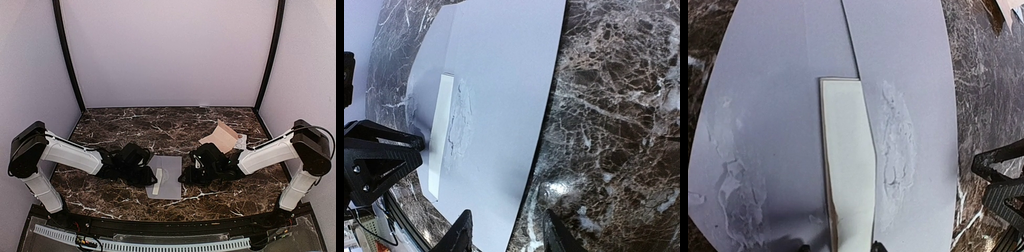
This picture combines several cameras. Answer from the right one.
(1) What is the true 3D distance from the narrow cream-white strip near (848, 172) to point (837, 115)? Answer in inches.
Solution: 1.1 in.
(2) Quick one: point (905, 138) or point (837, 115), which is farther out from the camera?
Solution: Point (905, 138).
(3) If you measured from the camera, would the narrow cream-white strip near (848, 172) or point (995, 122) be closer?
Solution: The narrow cream-white strip near (848, 172).
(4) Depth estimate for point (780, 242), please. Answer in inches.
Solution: 3.4 in.
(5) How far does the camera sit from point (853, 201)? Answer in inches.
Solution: 4.2 in.
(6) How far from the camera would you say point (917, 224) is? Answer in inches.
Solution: 5.5 in.
